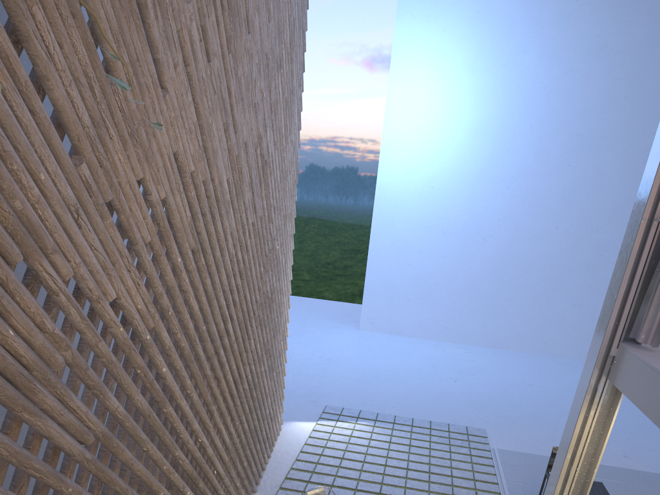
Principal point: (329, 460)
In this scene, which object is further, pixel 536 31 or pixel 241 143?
pixel 536 31

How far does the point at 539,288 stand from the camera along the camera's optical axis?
313 inches

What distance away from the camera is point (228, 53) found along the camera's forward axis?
1.85 metres

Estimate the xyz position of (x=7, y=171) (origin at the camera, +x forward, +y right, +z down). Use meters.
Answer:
(0.80, -0.49, -0.44)

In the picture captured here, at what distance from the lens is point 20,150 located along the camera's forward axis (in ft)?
2.72

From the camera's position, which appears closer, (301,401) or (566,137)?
(301,401)

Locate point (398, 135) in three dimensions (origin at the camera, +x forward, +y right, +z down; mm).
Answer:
(7444, 964, -4572)

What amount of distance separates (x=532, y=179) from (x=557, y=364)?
259 cm

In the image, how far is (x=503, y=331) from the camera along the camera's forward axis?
829 centimetres

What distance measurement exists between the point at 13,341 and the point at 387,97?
8.13 m

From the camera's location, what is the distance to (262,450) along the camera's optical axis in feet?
12.3

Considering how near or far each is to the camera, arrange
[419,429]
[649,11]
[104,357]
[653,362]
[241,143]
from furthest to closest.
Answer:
[649,11]
[419,429]
[241,143]
[653,362]
[104,357]

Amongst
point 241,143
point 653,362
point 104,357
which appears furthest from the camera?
point 241,143

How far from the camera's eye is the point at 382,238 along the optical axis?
804 cm

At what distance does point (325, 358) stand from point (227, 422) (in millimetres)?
4576

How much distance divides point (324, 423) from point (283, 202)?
2.00 meters

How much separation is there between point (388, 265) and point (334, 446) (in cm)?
483

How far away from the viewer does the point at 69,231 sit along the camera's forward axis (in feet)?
3.25

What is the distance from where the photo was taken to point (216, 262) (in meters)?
2.04

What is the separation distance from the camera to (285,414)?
4.99 metres

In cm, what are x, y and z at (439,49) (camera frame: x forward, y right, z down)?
(697, 144, -540)

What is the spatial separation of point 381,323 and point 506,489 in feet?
17.0

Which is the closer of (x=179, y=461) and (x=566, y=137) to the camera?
(x=179, y=461)
